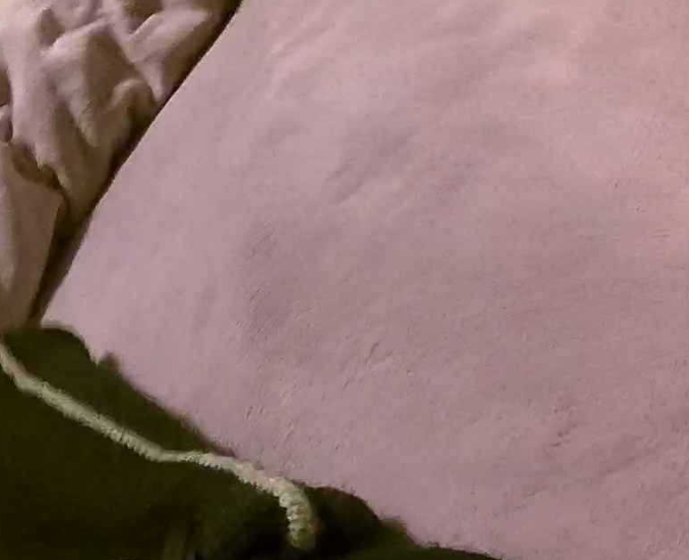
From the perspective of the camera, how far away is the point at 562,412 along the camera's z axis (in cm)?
9.7

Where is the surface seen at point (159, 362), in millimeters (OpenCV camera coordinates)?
(-65, 29, 230)

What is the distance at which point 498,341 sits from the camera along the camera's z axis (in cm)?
11.6

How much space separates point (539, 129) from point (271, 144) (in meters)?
0.136

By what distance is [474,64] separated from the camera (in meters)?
0.170

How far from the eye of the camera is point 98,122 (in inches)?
18.39

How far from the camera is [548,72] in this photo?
5.66 inches

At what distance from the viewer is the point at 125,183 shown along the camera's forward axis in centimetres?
43.3

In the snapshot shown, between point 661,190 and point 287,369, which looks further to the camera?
point 287,369

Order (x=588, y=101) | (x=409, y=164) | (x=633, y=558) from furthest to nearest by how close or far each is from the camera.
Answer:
(x=409, y=164) → (x=588, y=101) → (x=633, y=558)

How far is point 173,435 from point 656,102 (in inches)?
5.63

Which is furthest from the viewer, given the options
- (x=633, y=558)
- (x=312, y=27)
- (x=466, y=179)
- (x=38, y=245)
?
(x=38, y=245)

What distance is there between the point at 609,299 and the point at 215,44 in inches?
15.24

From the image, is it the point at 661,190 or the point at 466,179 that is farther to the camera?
the point at 466,179

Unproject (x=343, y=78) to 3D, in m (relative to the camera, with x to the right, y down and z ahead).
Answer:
(0.001, -0.072, 0.232)

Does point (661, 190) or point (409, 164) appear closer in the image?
point (661, 190)

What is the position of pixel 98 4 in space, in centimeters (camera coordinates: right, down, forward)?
(-18.4, -22.8, 47.7)

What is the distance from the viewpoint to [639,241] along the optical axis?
101 mm

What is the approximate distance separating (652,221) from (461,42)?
4.02 inches

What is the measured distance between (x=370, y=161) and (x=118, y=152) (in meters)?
0.356

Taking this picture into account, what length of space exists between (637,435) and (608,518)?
0.012m

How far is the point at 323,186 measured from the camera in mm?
201

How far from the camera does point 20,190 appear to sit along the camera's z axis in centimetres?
45.7
